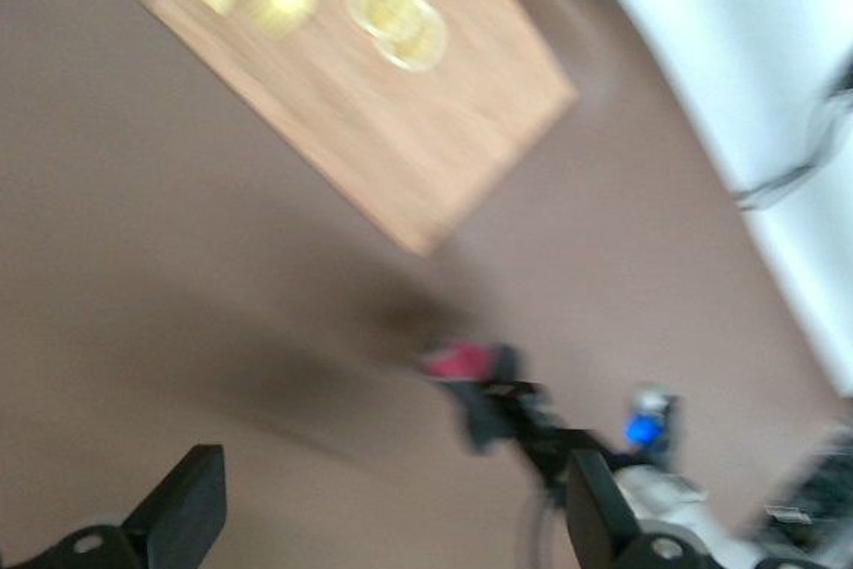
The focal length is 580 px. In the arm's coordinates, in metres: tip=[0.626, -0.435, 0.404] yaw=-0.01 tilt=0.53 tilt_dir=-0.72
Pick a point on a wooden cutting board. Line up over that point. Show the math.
Wooden cutting board: pixel (415, 146)
Where the gripper would land: (231, 163)
Error right in the picture: about 0.169 m
Error up in the picture: about -0.002 m
Picture right, in the arm's axes = (cos(yaw), sin(yaw)) = (cos(-0.01), sin(-0.01)) = (1.000, -0.010)
Picture up, in the arm's axes = (-sin(yaw), cos(yaw)) = (0.010, 1.000)
Move = error right * picture right + error up * picture up = 0.169 * (1.000, -0.010) + (-0.002) * (0.010, 1.000) = (0.169, -0.004) m
Target = tip + move = (0.626, -0.435) + (0.169, -0.004) = (0.795, -0.439) m
Distance to move = sqrt(0.169^2 + (-0.004)^2) = 0.169 m
Lined up before moving (within 0.02 m)? 0.169 >= 0.02, so no
